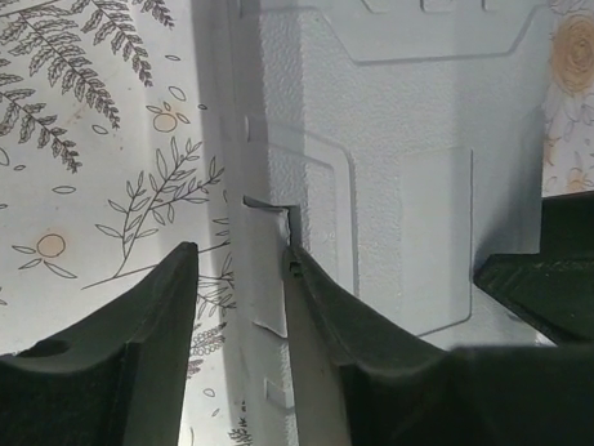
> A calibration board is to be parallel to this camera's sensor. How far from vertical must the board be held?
58°
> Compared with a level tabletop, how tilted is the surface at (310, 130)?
6°
